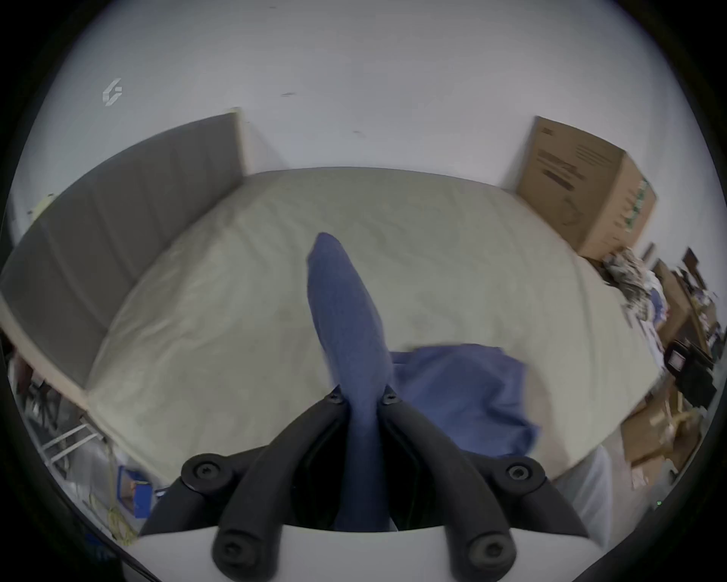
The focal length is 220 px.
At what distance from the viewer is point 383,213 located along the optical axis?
57.6cm

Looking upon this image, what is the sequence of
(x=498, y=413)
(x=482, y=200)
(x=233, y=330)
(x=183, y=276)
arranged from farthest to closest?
(x=482, y=200)
(x=183, y=276)
(x=233, y=330)
(x=498, y=413)

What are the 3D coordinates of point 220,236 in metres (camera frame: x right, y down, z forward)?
(-0.391, -0.150, 0.489)

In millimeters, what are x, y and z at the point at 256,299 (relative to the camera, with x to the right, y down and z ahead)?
(-190, 14, 349)

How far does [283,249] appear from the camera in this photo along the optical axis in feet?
1.462

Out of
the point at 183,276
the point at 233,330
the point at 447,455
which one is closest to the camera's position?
the point at 447,455

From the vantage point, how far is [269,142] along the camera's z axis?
2.704 feet

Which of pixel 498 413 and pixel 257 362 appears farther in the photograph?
pixel 257 362

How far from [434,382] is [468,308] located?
17.4 centimetres

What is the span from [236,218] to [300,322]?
1.497ft

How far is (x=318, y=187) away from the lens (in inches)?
27.95

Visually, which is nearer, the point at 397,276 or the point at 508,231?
the point at 397,276

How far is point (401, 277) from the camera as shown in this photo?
40.2 cm

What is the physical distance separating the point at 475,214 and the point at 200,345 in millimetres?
809

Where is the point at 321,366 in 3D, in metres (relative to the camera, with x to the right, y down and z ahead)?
(-0.058, 0.102, 0.279)

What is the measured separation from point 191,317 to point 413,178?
917 mm

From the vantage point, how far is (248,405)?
229mm

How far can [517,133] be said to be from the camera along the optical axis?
0.722m

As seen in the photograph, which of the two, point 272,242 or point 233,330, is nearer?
point 233,330

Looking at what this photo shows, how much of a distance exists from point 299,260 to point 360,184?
473mm

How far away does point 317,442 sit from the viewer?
6.0 cm

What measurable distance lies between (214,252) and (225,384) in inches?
13.58

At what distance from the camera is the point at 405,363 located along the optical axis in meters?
0.276
